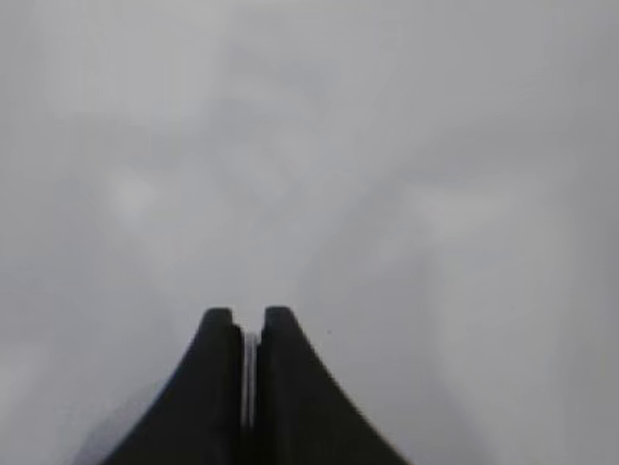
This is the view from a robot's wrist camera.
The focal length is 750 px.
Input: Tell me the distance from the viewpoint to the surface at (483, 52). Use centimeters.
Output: 25.0 centimeters
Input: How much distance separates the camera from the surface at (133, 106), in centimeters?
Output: 27.4 centimeters
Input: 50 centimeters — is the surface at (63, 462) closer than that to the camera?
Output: yes
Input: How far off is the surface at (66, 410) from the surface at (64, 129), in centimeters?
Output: 10.4 centimeters
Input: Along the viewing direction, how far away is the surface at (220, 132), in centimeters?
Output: 26.3 centimeters
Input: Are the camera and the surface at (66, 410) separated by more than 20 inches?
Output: no
